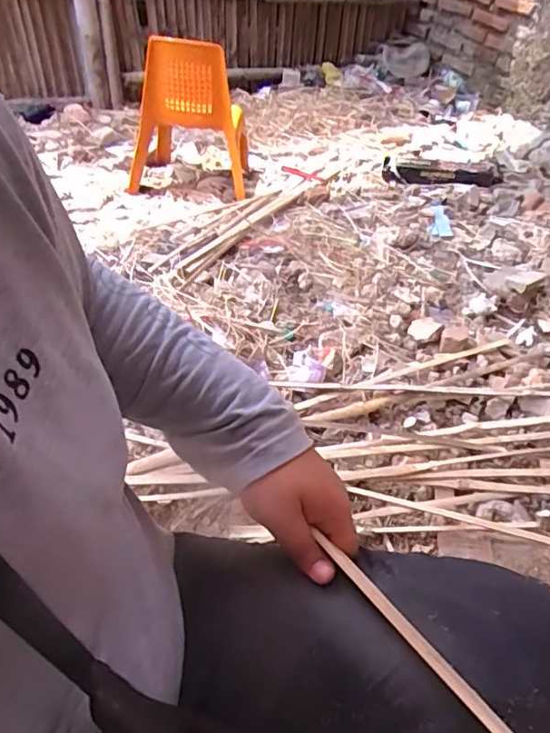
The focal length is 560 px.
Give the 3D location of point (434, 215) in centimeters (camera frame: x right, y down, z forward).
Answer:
(47.3, -44.6, 168.9)

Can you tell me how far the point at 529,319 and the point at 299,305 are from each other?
0.541m

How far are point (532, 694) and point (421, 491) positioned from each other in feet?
1.950

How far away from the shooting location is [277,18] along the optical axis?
235.7 centimetres

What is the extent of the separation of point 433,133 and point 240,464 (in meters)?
2.030

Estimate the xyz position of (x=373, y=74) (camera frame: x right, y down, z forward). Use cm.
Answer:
(42.1, -124.7, 245.0)

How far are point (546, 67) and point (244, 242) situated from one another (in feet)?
4.883

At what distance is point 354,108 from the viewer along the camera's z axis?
2169 mm

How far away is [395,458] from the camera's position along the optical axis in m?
0.975

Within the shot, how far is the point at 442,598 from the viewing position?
38.2 centimetres

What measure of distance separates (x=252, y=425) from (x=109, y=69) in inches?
83.42

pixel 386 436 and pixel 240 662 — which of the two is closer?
pixel 240 662

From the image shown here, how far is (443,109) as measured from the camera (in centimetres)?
230.2

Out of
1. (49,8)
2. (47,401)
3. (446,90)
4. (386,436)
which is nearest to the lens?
(47,401)

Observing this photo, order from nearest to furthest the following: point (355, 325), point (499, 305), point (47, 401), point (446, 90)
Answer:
point (47, 401) < point (355, 325) < point (499, 305) < point (446, 90)

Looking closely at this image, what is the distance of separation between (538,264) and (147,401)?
4.514 feet

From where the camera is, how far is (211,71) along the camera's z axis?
1488 mm

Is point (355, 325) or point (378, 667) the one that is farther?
point (355, 325)

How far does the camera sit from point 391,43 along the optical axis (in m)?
2.565

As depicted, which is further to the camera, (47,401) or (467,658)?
(467,658)

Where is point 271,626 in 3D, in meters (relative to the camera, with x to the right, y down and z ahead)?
(-0.002, 0.179, 0.384)

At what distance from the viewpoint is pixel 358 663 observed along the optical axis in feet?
1.183

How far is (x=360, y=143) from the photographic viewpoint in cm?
204.1
